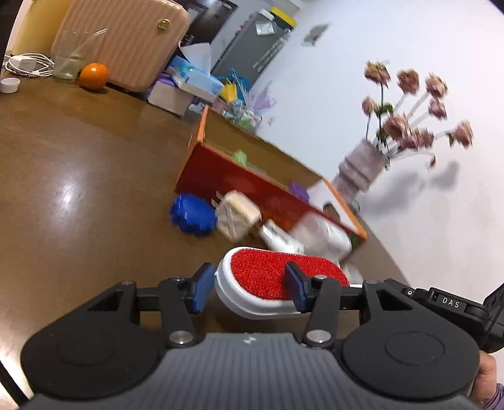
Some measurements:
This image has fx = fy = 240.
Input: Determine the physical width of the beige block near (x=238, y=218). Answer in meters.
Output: 0.046 m
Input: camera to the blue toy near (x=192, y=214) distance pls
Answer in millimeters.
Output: 233 mm
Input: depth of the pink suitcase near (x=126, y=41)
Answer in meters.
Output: 0.347 m
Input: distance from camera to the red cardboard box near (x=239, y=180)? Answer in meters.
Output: 0.272 m
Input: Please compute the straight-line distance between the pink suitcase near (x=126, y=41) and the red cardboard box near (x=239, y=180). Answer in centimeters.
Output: 41.4 cm
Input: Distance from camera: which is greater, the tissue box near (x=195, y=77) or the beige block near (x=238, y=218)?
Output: the tissue box
